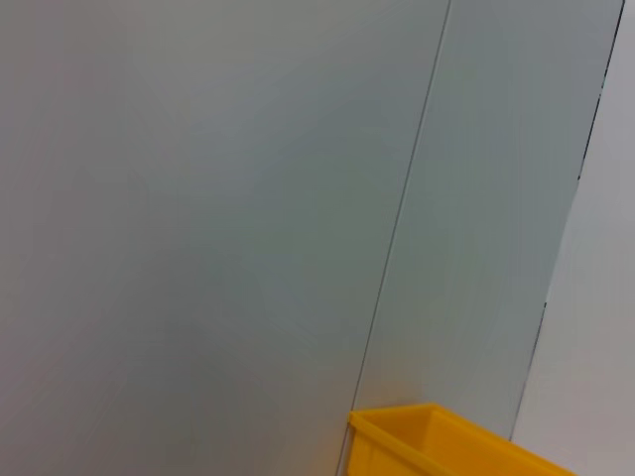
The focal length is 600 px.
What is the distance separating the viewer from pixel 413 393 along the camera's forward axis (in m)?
0.661

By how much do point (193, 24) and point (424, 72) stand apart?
0.781 ft

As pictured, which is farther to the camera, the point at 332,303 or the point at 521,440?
the point at 521,440

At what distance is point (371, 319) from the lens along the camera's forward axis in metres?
0.579

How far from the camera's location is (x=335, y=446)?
1.909 ft

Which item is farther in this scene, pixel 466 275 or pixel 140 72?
pixel 466 275

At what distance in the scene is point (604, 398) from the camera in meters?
0.823

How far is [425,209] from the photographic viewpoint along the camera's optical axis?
0.597 metres

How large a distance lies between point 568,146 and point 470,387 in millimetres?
334

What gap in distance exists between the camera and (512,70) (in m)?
0.648

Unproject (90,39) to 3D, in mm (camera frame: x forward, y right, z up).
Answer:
(351, -126, 116)

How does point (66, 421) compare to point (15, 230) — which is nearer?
point (15, 230)

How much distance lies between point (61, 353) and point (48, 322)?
2.2 centimetres

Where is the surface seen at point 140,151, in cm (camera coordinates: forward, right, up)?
(38.4, -10.8, 5.7)

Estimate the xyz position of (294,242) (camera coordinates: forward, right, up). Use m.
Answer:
(0.486, -0.013, -0.001)

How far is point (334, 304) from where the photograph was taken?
1.760ft

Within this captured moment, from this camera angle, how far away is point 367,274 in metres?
0.557

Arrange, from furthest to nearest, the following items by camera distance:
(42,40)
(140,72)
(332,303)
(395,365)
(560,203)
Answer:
(560,203) → (395,365) → (332,303) → (140,72) → (42,40)

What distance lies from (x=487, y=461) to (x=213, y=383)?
12.69 inches

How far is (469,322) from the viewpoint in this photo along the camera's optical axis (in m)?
0.713

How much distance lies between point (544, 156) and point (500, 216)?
10.8 cm

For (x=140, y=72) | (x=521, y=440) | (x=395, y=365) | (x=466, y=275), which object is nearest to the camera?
(x=140, y=72)

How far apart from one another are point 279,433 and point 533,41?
1.606 ft
